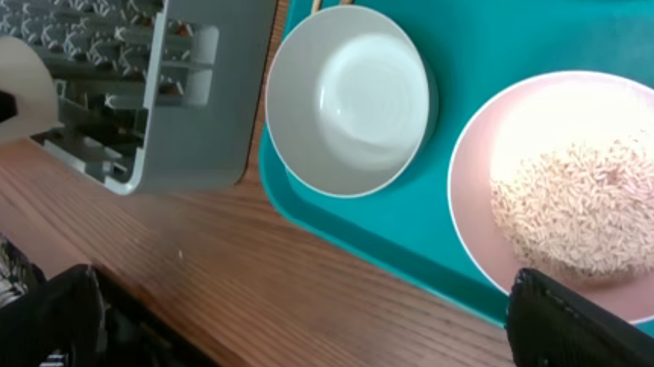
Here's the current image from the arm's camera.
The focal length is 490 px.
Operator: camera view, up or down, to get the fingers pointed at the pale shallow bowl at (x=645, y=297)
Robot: Down.
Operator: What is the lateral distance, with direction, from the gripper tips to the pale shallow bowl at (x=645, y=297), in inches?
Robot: 6.3 in to the right.
